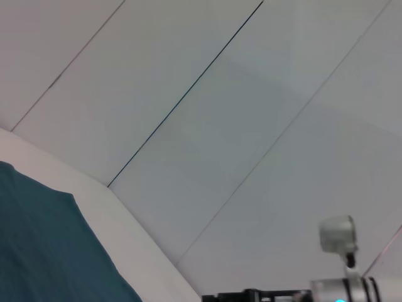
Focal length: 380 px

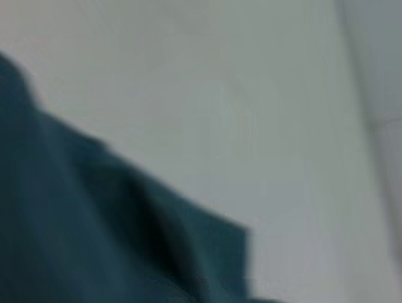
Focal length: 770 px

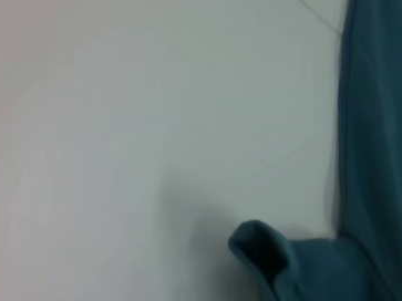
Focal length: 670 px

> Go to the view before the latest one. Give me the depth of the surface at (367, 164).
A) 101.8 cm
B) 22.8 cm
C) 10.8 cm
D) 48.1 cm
A)
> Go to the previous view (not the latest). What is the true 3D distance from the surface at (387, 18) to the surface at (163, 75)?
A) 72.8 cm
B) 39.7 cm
A)
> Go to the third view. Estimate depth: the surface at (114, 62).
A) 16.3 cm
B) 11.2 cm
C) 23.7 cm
C)
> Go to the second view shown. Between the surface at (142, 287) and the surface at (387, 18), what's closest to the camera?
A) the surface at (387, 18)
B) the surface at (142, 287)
B)
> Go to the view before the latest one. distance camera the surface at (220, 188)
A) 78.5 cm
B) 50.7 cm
B)
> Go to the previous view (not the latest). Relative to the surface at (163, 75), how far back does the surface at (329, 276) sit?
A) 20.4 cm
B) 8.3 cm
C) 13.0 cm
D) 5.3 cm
A)
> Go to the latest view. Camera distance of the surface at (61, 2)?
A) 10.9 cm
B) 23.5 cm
B)
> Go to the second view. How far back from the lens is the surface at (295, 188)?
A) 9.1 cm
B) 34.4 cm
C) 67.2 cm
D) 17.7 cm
C)
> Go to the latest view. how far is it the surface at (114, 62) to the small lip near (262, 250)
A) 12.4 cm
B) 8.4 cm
B)
